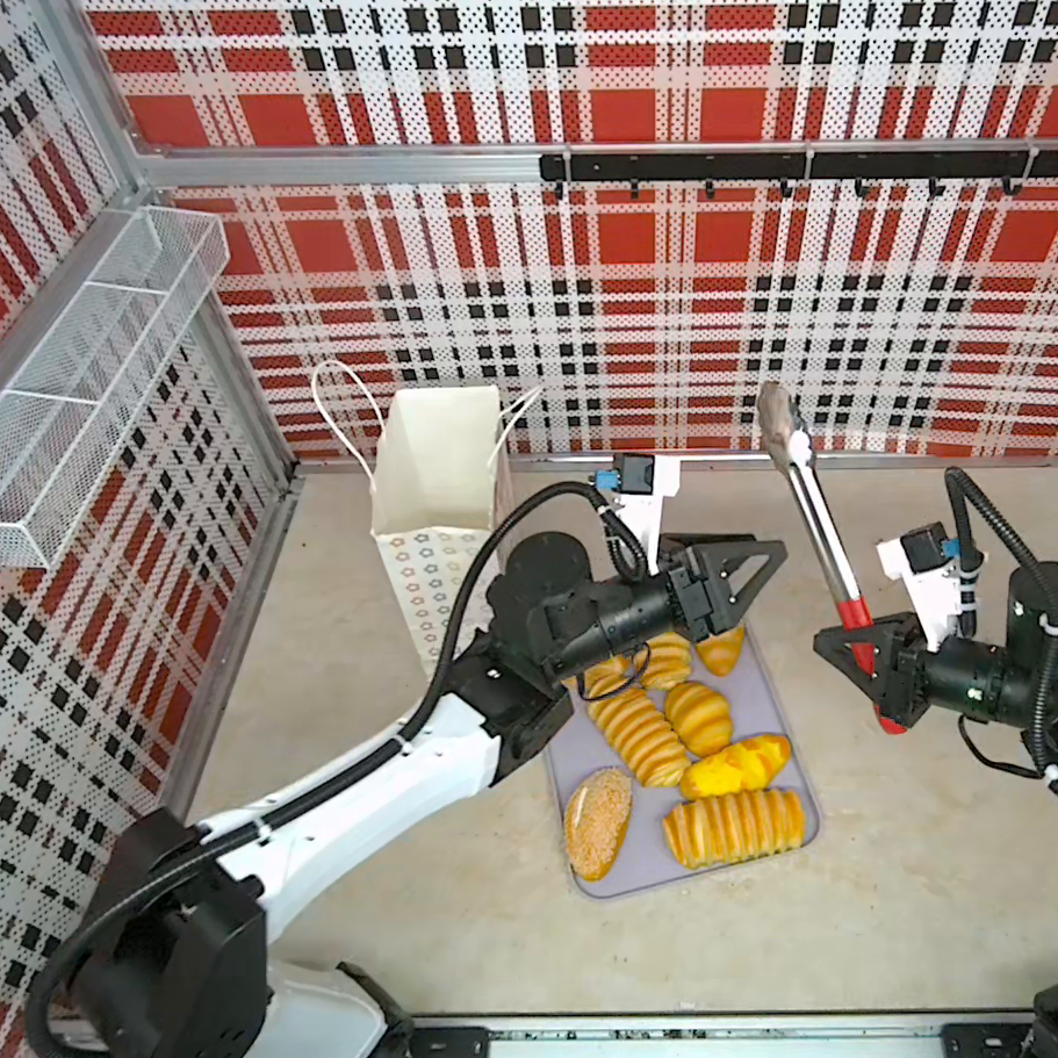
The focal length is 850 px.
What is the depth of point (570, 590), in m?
0.56
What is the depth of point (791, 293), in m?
1.08
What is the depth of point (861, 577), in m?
0.69
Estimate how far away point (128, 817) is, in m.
0.92
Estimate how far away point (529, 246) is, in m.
1.02
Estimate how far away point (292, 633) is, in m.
1.05
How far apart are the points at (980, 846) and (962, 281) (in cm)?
66.6
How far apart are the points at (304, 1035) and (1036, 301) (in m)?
1.09
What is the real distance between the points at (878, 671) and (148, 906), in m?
0.52
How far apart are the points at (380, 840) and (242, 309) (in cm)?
81.8
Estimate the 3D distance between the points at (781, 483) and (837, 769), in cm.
38.8
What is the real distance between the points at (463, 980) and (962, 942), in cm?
48.4
